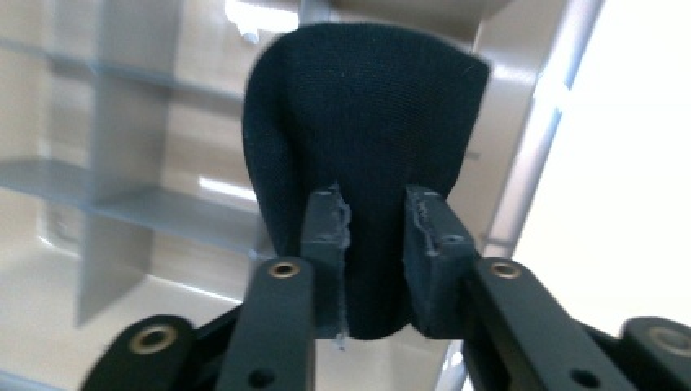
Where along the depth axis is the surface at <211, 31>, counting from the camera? 17.3 cm
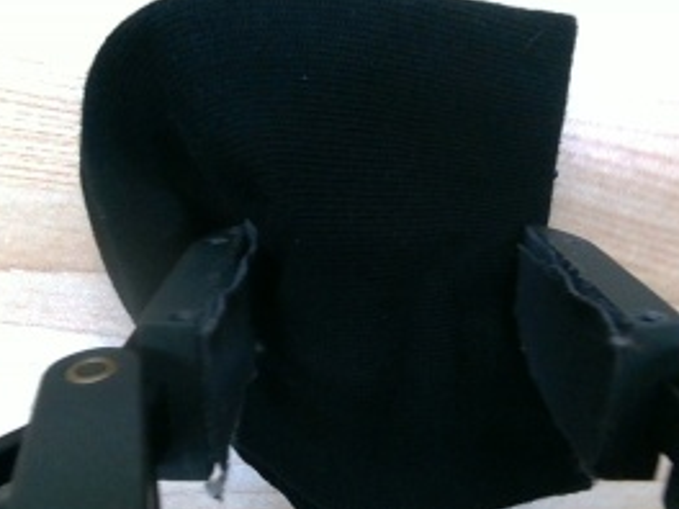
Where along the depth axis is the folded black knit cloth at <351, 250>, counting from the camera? 8.9 cm
